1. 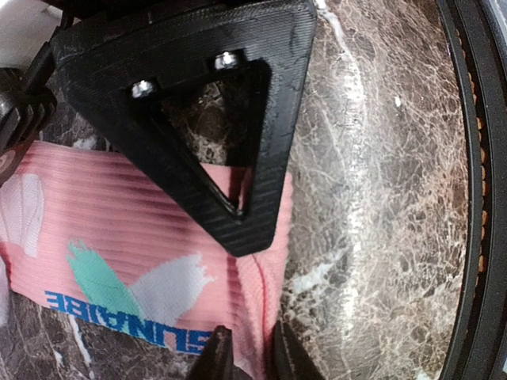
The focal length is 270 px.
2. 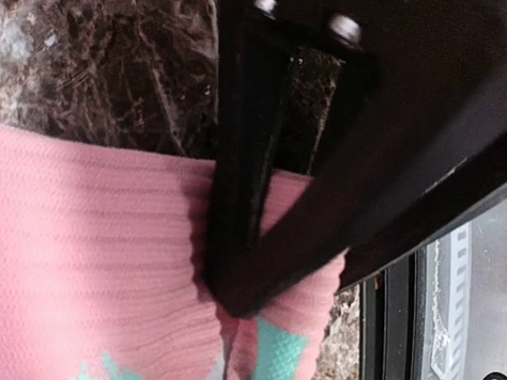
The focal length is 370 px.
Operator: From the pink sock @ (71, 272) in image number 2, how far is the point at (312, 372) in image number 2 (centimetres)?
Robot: 6 cm
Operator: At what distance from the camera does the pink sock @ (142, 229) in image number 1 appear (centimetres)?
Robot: 11 cm
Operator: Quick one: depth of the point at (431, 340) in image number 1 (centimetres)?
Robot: 10 cm
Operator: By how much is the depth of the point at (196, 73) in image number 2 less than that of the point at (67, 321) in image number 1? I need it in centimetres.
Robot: 2 cm
